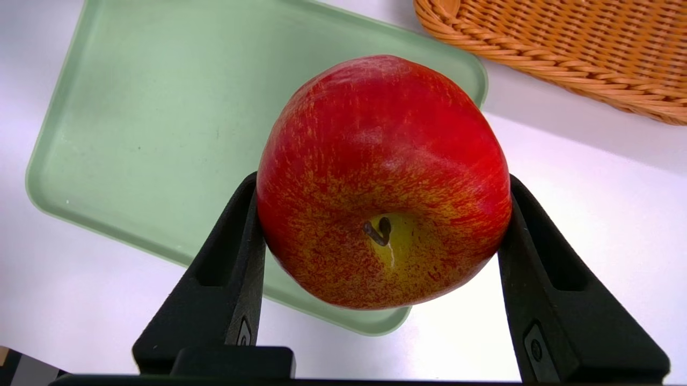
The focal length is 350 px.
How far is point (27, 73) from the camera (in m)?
0.342
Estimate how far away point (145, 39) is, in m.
0.333
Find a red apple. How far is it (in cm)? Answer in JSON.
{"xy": [384, 182], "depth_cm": 7.8}
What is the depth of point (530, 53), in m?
0.235
